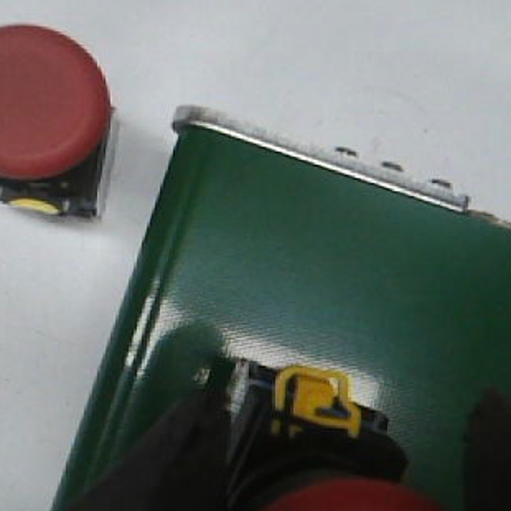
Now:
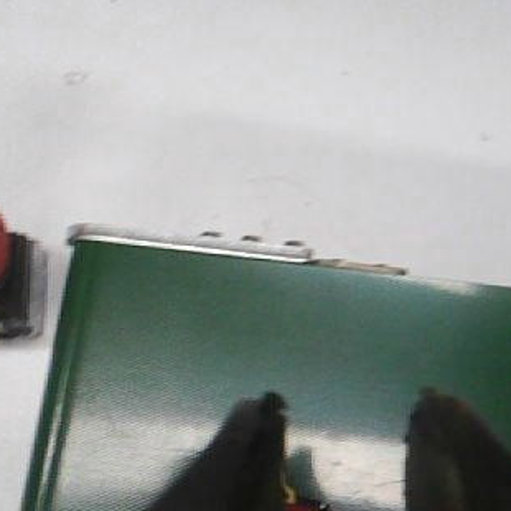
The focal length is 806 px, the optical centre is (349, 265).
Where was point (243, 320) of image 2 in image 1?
[370, 262]
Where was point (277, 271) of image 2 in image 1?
[419, 211]
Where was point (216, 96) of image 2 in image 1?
out of view
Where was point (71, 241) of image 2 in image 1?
[178, 124]
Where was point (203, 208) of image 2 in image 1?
[306, 110]
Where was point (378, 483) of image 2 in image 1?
hidden
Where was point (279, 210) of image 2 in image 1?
[391, 128]
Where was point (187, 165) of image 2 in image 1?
[295, 53]
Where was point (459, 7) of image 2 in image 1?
out of view
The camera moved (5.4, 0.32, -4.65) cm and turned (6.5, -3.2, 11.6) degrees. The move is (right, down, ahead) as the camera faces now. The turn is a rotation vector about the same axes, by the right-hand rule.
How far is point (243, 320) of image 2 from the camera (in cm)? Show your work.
Match in image 1: (370, 262)
Lens distortion: small
Without the rotation = (370, 262) rotated by (-6.5, 3.2, -11.6) degrees = (423, 345)
Shift in x = 423 - 243 = 180 px
Pixels from centre = 423 - 349 = 74 px
Depth = (focal length * move right - pixels from centre * move ahead) / shift = (806 * 5.4 - 74 * (-4.65)) / 180 = (4352.4 - (-344.1)) / 180 = 4696.5 / 180 = 26.1 cm
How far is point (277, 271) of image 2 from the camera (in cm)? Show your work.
Match in image 1: (419, 211)
Lens distortion: small
Without the rotation = (419, 211) rotated by (-6.5, 3.2, -11.6) degrees = (461, 284)
Shift in x = 461 - 277 = 184 px
Pixels from centre = 461 - 349 = 112 px
Depth = (focal length * move right - pixels from centre * move ahead) / shift = (806 * 5.4 - 112 * (-4.65)) / 184 = (4352.4 - (-520.8)) / 184 = 4873.2 / 184 = 26.5 cm
